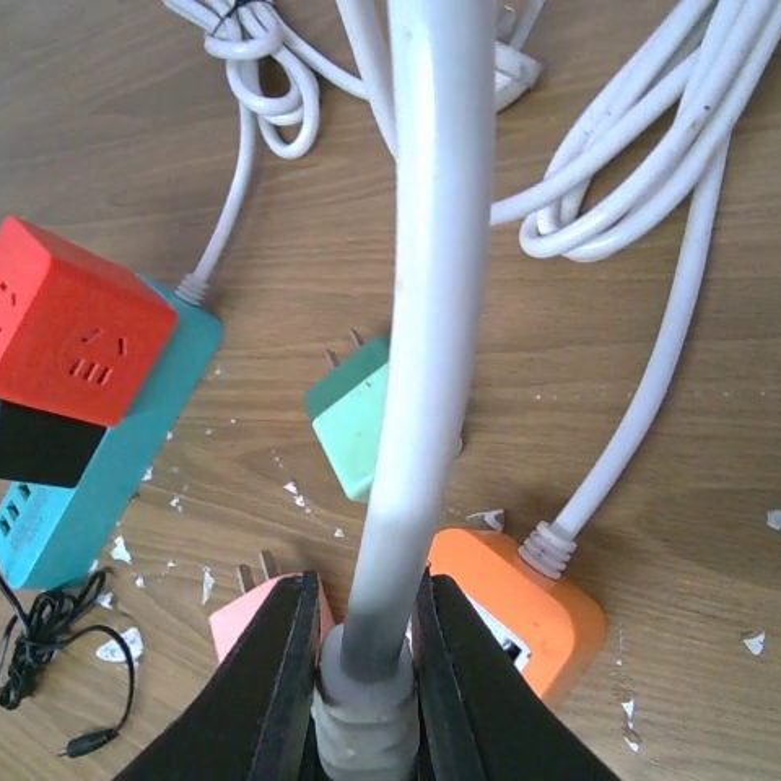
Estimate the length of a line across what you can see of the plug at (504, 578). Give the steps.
Actual span ≈ 4.8 cm
Edges: (462, 529), (584, 669)
Span in the image = √((584 - 462)² + (669 - 529)²) = 186 px
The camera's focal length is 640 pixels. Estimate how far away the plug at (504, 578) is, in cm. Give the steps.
Depth = focal length · actual span / span in the image = 640 · 4.8 / 186 = 16.5 cm
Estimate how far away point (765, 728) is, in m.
0.16
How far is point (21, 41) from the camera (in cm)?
54.0
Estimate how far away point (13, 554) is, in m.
0.30
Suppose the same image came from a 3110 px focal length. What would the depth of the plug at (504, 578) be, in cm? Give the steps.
Depth = focal length · actual span / span in the image = 3110 · 4.8 / 186 = 80.3 cm
